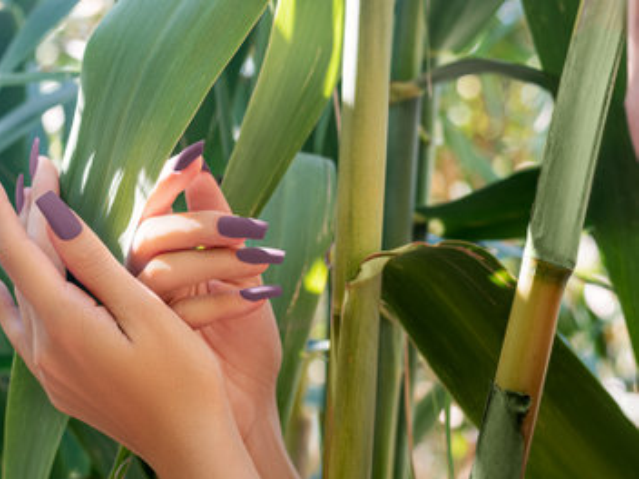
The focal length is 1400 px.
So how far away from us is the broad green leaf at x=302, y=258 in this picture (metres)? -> 0.771 m
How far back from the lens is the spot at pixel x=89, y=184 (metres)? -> 0.598 m
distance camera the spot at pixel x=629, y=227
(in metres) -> 0.700 m
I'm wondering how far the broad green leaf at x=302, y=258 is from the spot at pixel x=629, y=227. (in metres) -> 0.176 m
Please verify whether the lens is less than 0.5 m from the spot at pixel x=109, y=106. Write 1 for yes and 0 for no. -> 0
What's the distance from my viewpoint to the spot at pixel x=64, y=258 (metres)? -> 0.563 m
